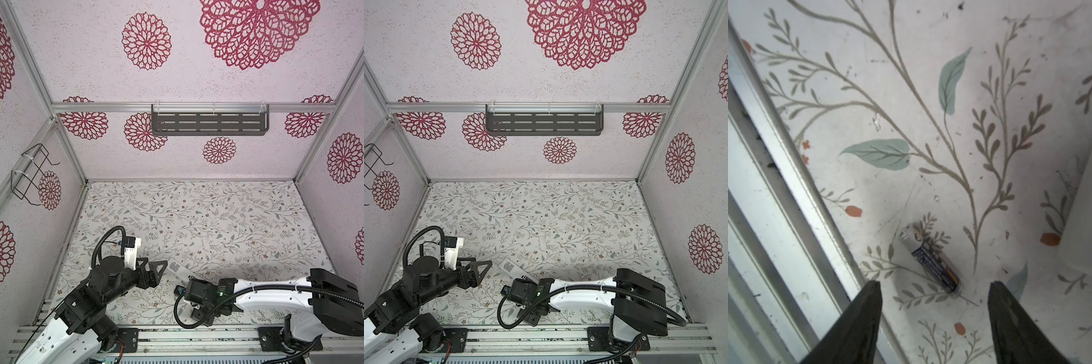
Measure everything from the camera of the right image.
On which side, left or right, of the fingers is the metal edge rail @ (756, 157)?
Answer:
left
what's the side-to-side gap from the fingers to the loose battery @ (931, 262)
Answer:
0.1 centimeters left
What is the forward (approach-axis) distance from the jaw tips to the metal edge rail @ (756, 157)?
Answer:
3.5 centimeters
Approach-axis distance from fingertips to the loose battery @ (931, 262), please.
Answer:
1.6 centimeters
